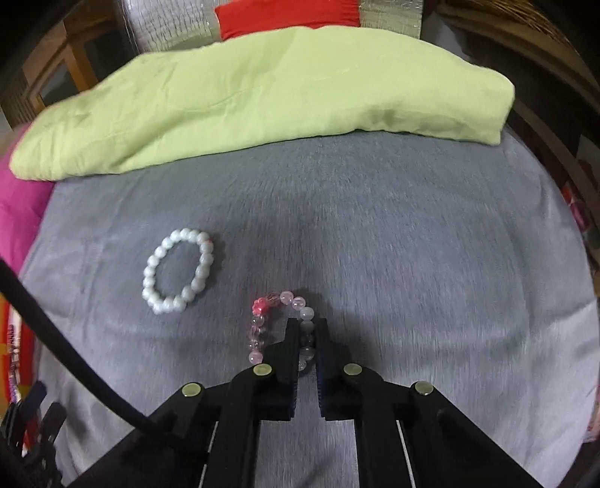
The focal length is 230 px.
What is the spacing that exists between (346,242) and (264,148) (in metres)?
0.131

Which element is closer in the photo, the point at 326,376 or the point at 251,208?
the point at 326,376

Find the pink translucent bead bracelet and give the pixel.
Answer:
[263, 323]

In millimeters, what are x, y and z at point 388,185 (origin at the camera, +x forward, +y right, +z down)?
(170, 68, -64)

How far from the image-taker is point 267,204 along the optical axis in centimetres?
16.9

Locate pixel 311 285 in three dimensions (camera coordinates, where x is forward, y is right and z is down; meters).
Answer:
(0.138, 0.004, 0.013)

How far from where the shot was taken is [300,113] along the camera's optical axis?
18.7 cm

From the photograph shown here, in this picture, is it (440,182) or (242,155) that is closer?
(440,182)

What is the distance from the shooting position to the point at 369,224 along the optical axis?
0.506ft

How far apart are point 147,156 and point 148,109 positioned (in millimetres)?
62

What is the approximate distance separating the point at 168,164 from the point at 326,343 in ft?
0.831

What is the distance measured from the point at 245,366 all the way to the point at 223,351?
17 millimetres

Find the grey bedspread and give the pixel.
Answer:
(413, 244)

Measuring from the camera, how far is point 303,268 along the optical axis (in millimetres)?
143

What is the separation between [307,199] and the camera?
0.550 ft

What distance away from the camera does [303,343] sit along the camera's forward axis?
119 mm

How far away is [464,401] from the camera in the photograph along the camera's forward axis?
0.096m

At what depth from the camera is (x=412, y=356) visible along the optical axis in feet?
0.375

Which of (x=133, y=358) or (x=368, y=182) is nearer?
(x=133, y=358)
